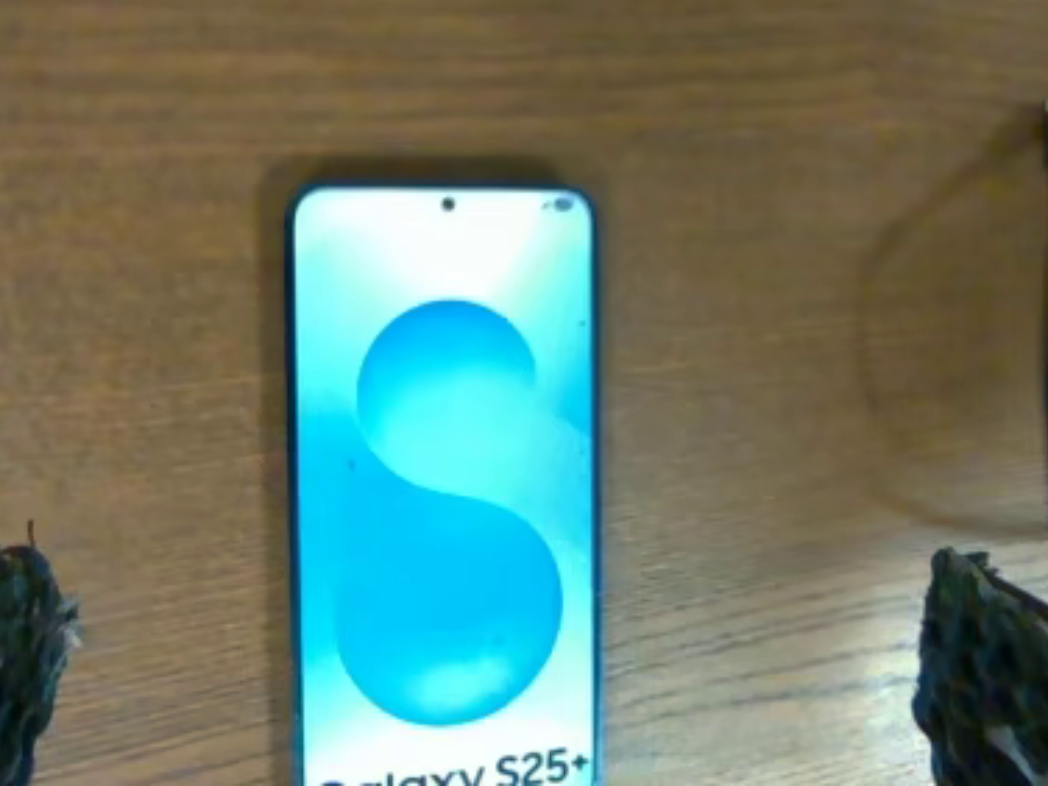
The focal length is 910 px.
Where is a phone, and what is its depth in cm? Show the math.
Position in the image: (441, 271)
Endpoints: (294, 484), (597, 484)
Size in the image = 597 - 294 = 303 px
Actual size ≈ 7.5 cm
Depth = focal length × actual size / size in the image = 910 × 7.5 / 303 = 22.5 cm
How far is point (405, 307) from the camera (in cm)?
21.7
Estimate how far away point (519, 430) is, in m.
0.225
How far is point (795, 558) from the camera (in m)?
0.255
